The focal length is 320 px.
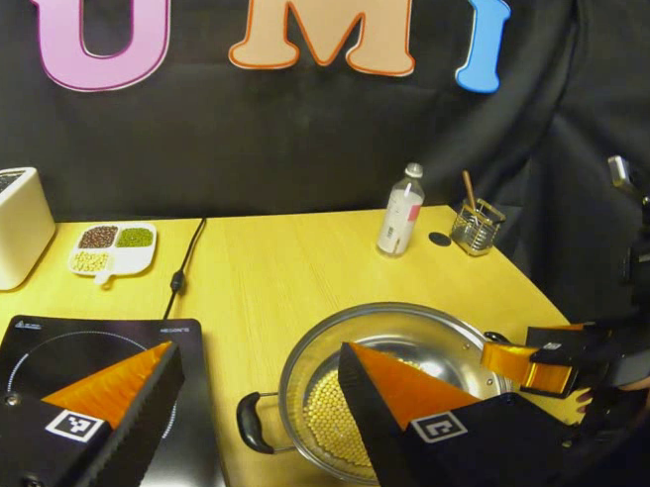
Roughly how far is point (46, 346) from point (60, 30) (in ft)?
1.770

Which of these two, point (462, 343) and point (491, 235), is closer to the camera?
point (462, 343)

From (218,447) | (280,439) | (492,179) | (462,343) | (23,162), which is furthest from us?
(492,179)

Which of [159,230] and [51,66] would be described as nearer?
[51,66]

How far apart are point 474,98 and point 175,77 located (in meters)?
0.604

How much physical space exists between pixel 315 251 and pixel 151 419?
1.601 ft

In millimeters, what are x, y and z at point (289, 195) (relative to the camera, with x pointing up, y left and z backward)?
(110, 70, -629)

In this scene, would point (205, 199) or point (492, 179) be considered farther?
point (492, 179)

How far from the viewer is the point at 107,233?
475 millimetres

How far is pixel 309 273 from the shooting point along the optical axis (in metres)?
0.516

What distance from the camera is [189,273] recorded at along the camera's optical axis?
46.3 centimetres

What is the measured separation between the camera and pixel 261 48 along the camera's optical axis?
39.5 cm

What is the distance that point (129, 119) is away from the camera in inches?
16.26

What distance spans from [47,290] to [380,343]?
0.494 metres

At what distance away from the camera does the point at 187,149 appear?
0.491 metres

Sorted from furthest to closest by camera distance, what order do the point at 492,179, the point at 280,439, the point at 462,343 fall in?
the point at 492,179, the point at 462,343, the point at 280,439

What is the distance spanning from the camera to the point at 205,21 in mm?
339

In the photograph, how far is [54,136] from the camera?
14.81 inches

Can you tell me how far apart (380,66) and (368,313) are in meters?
0.458

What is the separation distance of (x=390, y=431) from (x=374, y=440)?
0.015 metres

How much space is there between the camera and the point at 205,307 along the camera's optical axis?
41.5cm

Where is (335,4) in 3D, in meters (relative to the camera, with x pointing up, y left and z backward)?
(0.423, -0.042, -0.367)

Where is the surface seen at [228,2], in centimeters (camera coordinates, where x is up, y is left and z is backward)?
(41.1, 12.4, -32.7)
